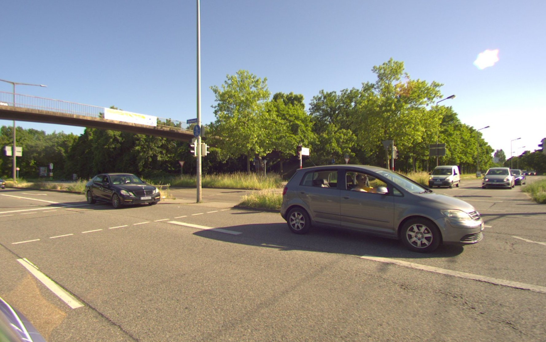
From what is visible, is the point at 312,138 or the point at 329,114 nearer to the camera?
the point at 312,138

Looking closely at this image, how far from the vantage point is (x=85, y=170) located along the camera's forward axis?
210 ft

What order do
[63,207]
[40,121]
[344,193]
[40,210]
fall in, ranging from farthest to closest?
[40,121], [63,207], [40,210], [344,193]

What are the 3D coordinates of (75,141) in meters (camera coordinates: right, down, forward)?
(-48.11, -6.90, 72.69)

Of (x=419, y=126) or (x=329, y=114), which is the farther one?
(x=329, y=114)

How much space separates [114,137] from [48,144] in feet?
101

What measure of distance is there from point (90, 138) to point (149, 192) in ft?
201

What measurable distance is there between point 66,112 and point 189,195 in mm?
15765

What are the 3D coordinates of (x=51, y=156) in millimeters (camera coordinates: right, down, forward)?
(-54288, -3545, 72662)

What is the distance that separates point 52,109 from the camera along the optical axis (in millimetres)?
22401

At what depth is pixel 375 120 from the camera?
30.5m

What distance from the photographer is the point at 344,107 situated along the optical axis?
181ft

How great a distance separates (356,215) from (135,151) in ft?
168

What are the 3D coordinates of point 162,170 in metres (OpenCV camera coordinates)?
(-19.81, -0.07, 54.10)

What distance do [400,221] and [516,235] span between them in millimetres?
3358

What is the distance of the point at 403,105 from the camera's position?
87.9ft

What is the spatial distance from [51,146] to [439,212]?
85175mm

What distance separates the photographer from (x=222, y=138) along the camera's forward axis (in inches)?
1188

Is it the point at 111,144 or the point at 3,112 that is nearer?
the point at 3,112

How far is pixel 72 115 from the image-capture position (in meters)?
23.4

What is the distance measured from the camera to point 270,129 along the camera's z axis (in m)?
28.5

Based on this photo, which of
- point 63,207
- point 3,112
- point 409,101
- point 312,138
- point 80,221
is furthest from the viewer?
point 312,138

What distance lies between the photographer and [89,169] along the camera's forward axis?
61.5m
